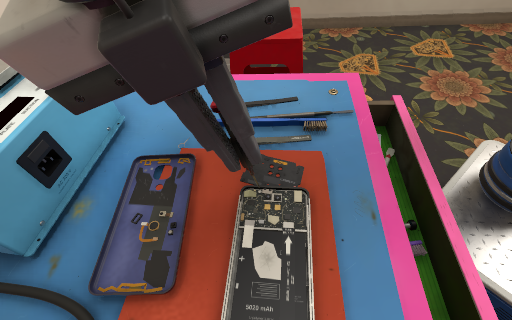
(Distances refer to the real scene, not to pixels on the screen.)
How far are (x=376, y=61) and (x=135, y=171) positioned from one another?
6.195ft

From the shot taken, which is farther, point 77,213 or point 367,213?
point 77,213

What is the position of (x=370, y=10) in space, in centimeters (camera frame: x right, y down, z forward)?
(86.5, -113.0, 203.8)

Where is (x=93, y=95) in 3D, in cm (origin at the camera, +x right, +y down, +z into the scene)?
(-8.6, -3.4, 14.3)

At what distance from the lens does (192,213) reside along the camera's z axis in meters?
0.297

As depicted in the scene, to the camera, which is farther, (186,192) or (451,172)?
(451,172)

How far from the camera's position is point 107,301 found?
249mm

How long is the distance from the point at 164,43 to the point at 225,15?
3.5 centimetres

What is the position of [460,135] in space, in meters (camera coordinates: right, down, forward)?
(1.027, -0.123, 1.354)

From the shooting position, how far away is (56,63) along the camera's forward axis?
124 mm

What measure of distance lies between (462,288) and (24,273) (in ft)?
1.436

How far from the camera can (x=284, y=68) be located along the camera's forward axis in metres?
1.536

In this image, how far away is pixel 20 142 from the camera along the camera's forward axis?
0.259 meters

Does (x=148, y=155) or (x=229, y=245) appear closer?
(x=229, y=245)

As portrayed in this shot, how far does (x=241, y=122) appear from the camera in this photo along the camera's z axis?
0.667 feet

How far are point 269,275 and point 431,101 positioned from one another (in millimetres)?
1675

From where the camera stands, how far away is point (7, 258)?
0.924 ft

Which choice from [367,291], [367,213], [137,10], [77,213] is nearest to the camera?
[137,10]

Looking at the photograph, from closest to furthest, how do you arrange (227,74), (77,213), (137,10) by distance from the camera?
(137,10) < (227,74) < (77,213)

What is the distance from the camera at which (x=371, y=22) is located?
82.40 inches

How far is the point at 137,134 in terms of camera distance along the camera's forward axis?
390mm

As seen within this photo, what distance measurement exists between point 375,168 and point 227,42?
0.853 ft

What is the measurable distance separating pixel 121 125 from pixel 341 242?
0.344 metres
